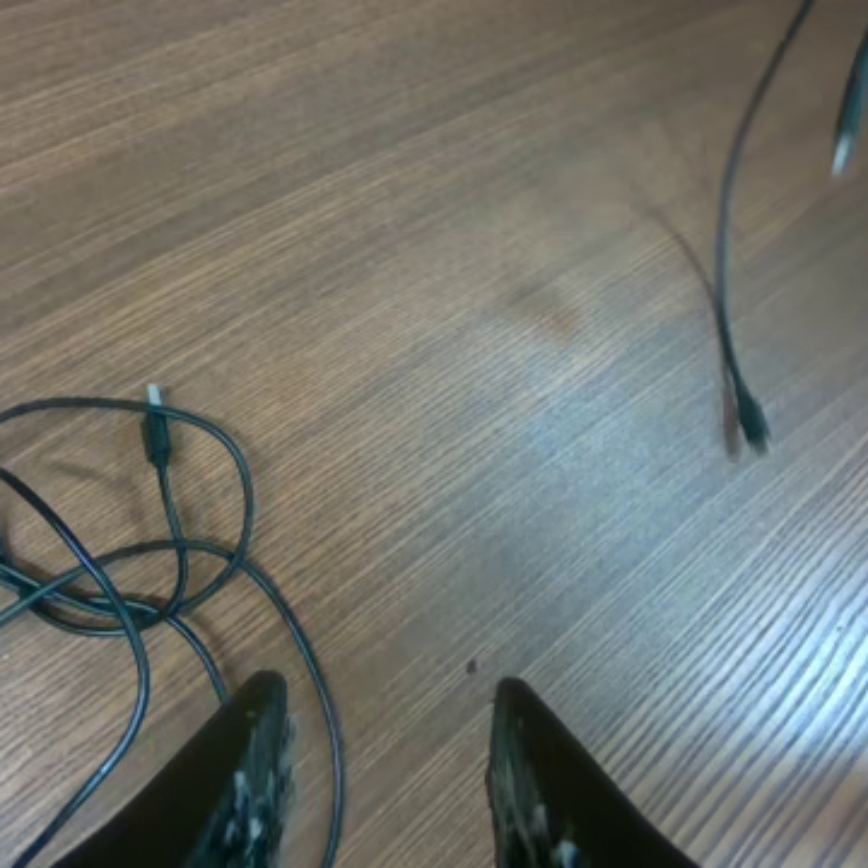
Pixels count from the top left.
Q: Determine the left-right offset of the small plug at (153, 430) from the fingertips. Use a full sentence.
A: Lining my fingers up with the small plug at (153, 430) takes a sideways move of 9.3 cm left.
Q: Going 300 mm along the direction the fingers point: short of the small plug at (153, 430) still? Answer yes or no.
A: no
